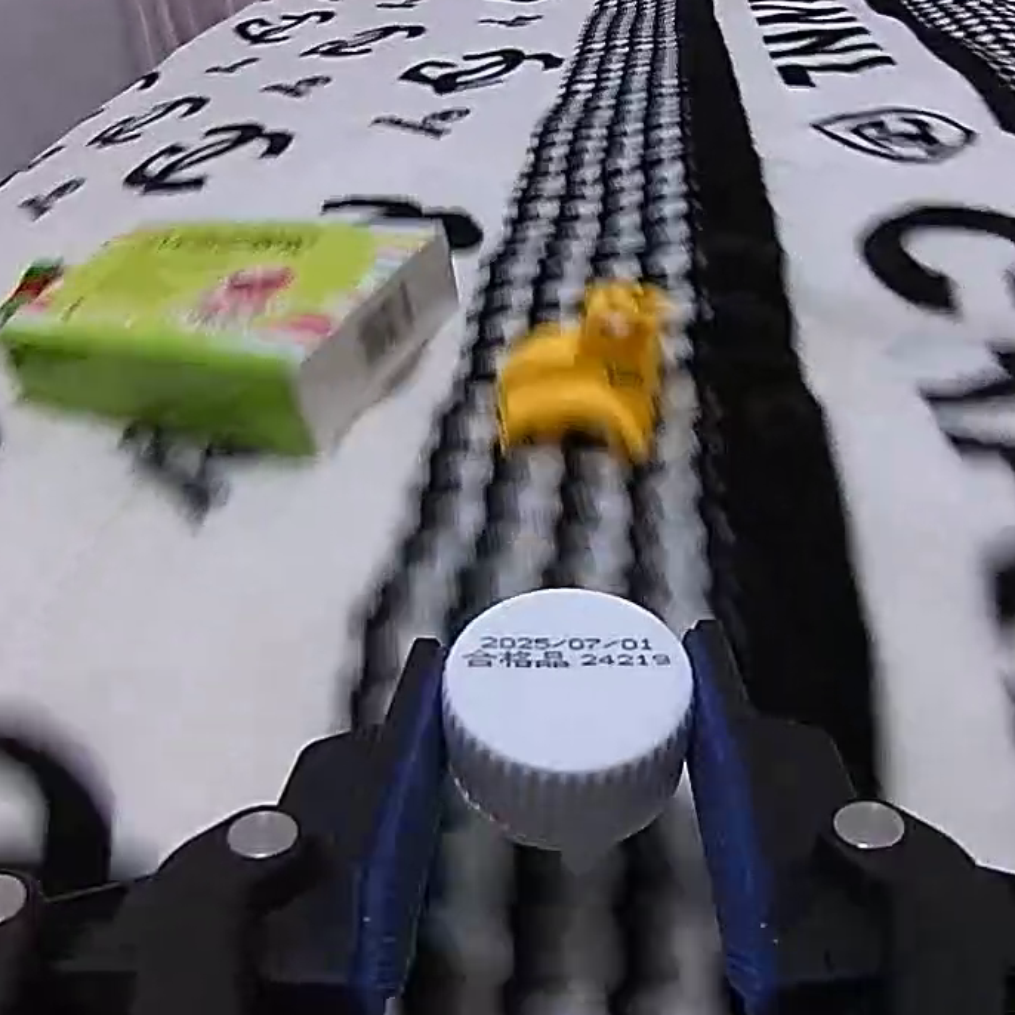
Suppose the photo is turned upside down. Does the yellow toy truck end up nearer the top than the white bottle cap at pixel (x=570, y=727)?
no
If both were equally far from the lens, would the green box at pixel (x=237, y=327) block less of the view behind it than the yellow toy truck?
no
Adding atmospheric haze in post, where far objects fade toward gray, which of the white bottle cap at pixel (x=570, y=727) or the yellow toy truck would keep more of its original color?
the white bottle cap
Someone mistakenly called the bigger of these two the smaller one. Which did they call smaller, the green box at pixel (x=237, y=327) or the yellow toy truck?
the green box
